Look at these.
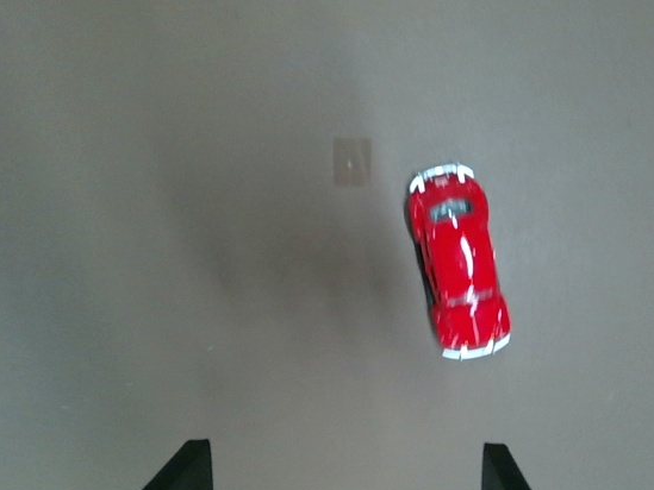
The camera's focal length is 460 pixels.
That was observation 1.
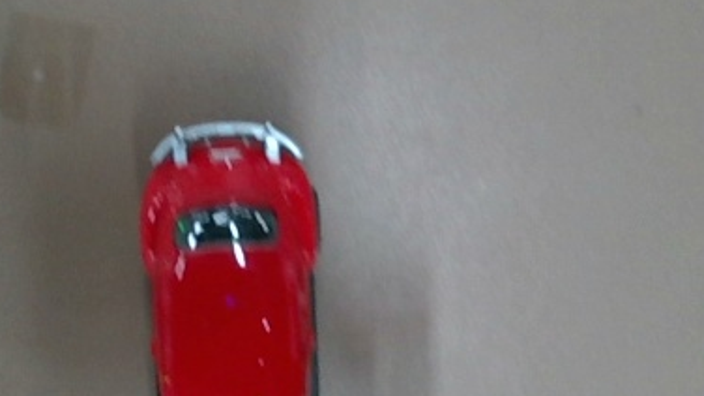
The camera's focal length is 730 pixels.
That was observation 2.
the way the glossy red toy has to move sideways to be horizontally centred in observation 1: left.
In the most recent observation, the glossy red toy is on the left.
